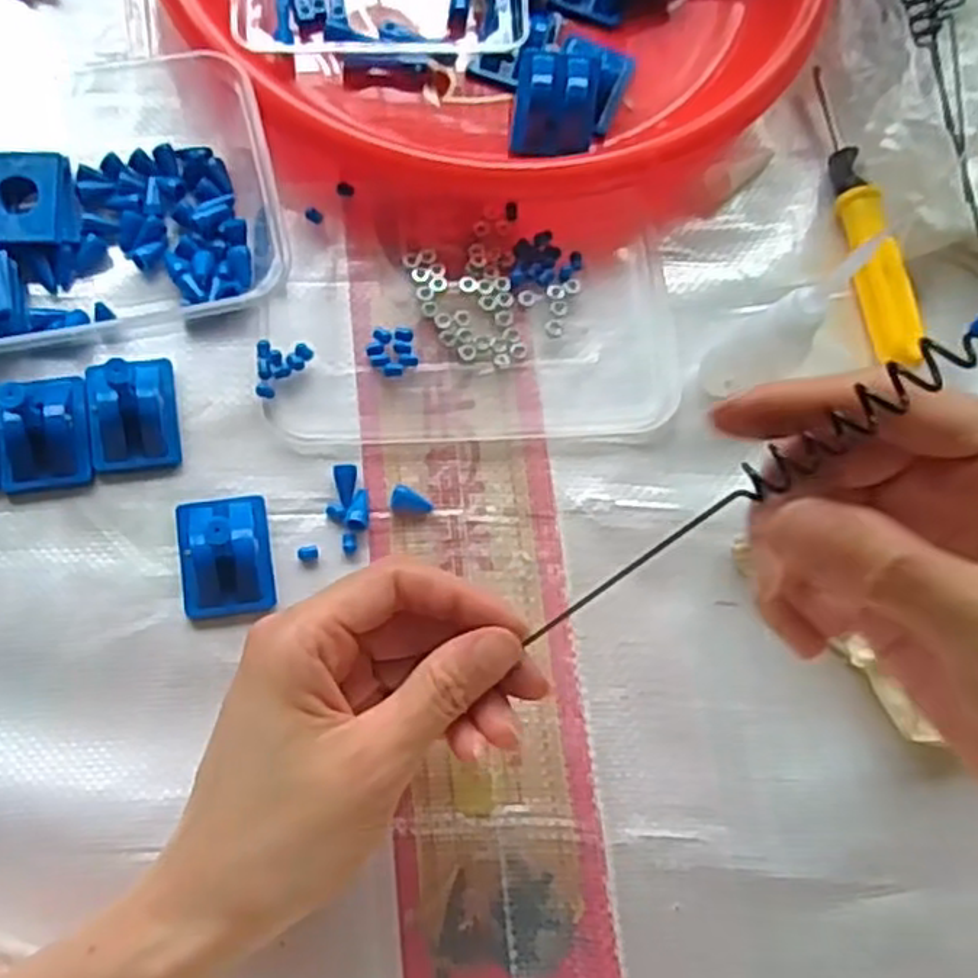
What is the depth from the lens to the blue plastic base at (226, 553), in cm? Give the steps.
Edges: (219, 499), (231, 621)
Actual span across the line of sight ~ 4.6 cm
Span in pixels = sqrt((231 - 219)**2 + (621 - 499)**2) = 123 px
Focal length ~ 930 px
Distance = focal length * actual span / span in pixels = 930 * 4.6 / 123 = 34.8 cm
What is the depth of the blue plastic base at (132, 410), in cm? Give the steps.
Edges: (132, 360), (132, 475)
Actual span across the line of sight ~ 4.4 cm
Span in pixels = 475 - 360 = 115 px
Distance = focal length * actual span / span in pixels = 930 * 4.4 / 115 = 35.6 cm
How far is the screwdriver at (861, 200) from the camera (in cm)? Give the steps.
Edges: (814, 69), (905, 367)
Actual span across the line of sight ~ 13.2 cm
Span in pixels = sqrt((905 - 814)**2 + (367 - 69)**2) = 312 px
Distance = focal length * actual span / span in pixels = 930 * 13.2 / 312 = 39.3 cm
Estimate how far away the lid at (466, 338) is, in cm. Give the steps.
Edges: (260, 329), (683, 375)
Actual span across the line of sight ~ 17.5 cm
Span in pixels = sqrt((683 - 260)**2 + (375 - 329)**2) = 425 px
Distance = focal length * actual span / span in pixels = 930 * 17.5 / 425 = 38.3 cm
